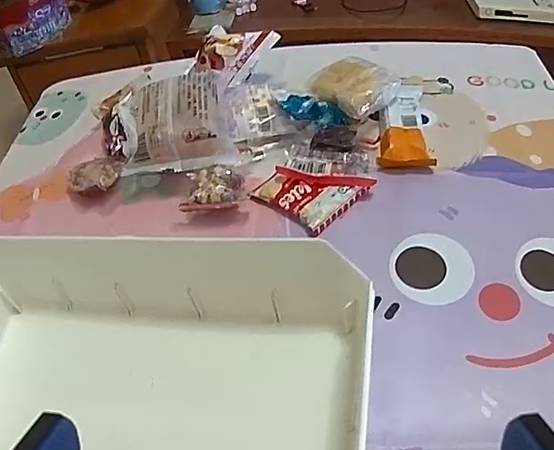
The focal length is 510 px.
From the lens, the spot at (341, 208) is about 16.3 inches away.
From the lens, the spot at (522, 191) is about 16.0 inches away.
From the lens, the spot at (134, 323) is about 14.6 inches away.
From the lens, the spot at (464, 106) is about 19.4 inches away.
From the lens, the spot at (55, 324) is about 15.0 inches away.
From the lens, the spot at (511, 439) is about 3.9 inches away.
